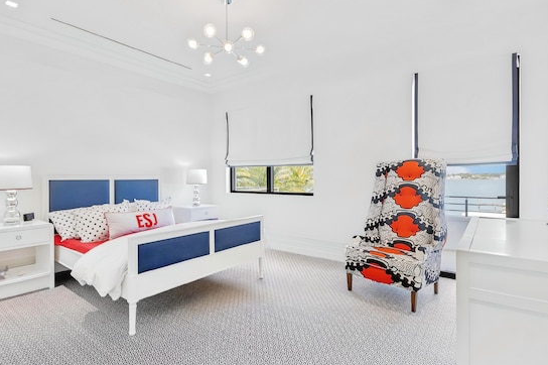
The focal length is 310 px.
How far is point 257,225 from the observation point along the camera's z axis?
11.5 ft

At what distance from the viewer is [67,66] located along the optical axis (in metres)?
3.68

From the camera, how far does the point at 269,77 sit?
4.95 metres

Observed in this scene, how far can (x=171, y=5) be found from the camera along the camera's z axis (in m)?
2.85

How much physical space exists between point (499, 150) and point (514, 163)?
19 centimetres

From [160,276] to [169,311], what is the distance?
17.1 inches

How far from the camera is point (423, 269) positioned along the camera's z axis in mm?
2761

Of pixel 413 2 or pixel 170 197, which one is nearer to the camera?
pixel 413 2

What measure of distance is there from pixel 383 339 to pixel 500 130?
2523 millimetres

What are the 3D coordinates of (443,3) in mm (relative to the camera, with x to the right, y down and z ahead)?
(1584, -1678, 2955)

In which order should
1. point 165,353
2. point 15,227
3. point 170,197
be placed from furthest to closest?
1. point 170,197
2. point 15,227
3. point 165,353

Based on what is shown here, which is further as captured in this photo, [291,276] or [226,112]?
[226,112]

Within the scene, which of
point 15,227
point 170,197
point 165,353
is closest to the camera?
point 165,353

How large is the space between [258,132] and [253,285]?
105 inches

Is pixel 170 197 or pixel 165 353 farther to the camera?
pixel 170 197

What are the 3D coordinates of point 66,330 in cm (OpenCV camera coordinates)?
(-162, 115, 231)

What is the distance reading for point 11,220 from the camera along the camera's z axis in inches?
119

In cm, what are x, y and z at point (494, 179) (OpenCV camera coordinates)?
(243, -3, 355)

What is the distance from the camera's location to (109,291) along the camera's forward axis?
234 cm

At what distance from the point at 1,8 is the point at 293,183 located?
4.05 m

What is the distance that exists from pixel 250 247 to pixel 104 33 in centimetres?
297

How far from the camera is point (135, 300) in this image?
228cm

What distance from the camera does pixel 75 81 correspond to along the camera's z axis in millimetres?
3764
